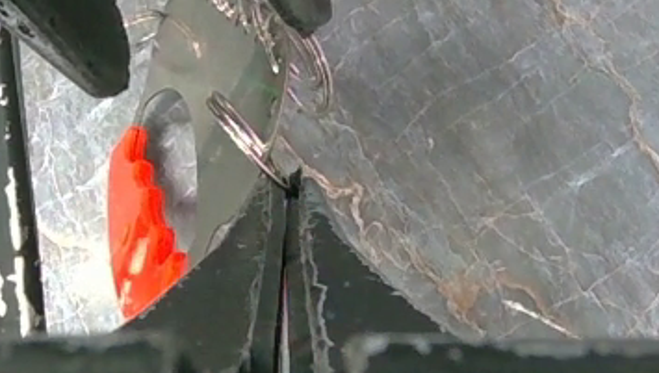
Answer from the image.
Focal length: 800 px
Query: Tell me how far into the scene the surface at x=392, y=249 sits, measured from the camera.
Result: It's about 25.4 cm away.
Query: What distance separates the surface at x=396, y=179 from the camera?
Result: The camera is 25.8 cm from the surface at x=396, y=179.
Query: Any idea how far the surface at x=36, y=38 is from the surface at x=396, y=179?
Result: Around 15.1 cm.
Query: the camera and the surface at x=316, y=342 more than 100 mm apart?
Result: No
